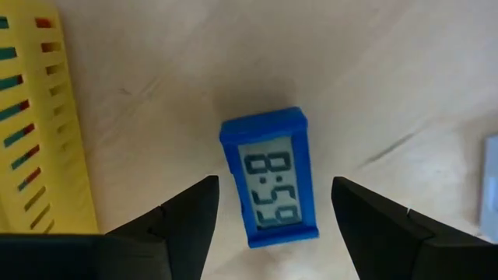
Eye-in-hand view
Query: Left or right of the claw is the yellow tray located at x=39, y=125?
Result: left
